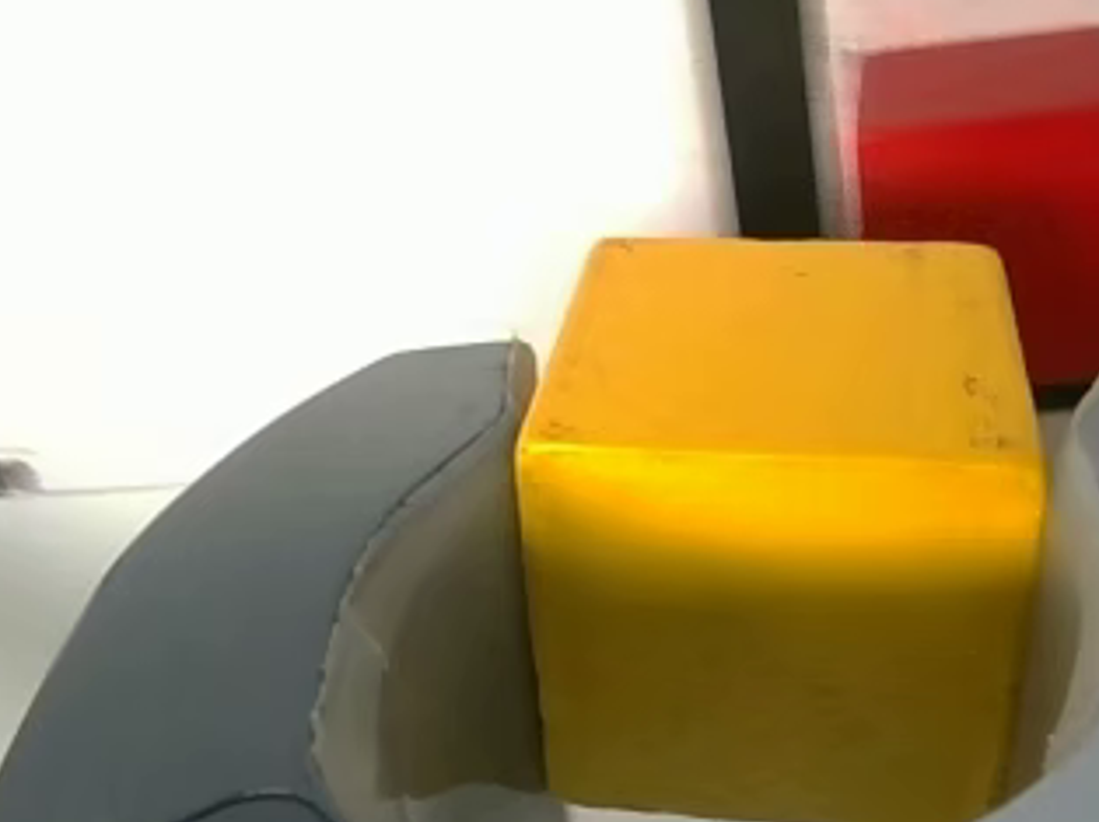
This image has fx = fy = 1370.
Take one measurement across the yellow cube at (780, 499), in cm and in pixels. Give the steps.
Real span: about 5.2 cm
Opposite edges: (769, 821), (790, 244)
Apparent span = sqrt((790 - 769)^2 + (821 - 244)^2) = 577 px
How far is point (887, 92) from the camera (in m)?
0.195
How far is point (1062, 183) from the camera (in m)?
0.176
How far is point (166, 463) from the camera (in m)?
0.290
